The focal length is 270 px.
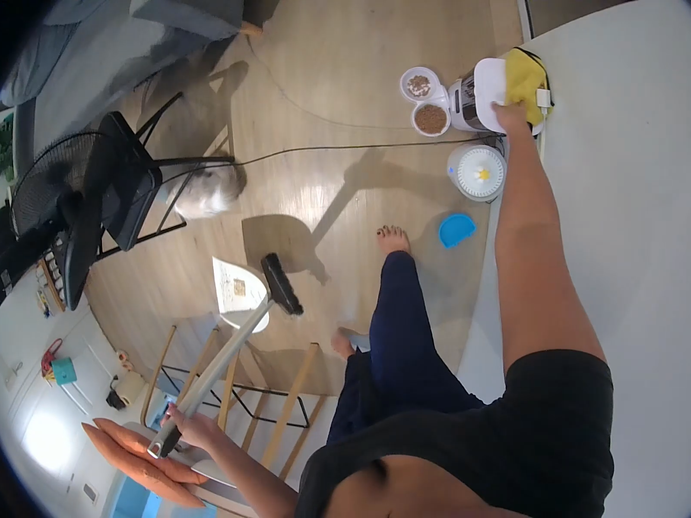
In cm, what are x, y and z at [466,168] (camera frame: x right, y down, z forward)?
(37.4, -28.6, 73.6)

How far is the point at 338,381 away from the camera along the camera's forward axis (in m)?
1.425

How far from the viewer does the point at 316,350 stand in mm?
1359

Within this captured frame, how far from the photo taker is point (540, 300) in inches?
7.28

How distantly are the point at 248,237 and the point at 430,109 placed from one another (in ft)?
2.910

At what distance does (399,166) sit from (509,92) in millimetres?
512

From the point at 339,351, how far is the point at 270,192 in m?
0.834

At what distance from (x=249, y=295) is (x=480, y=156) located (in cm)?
93.6

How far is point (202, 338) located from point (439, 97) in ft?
5.929

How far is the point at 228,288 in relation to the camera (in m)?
0.949

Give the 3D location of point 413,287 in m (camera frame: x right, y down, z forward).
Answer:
(0.207, 0.087, 0.797)

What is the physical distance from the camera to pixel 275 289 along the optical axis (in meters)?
0.923

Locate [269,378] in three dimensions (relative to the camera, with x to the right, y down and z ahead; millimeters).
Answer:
(-503, 758, 1535)

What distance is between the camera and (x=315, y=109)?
2.714 feet

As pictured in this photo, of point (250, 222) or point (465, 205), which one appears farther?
point (250, 222)

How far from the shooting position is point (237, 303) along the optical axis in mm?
967

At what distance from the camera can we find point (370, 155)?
0.893 metres

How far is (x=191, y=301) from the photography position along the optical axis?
1.379 metres

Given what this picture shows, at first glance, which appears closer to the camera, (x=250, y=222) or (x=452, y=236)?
(x=452, y=236)

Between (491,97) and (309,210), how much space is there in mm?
751

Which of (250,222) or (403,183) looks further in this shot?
(250,222)
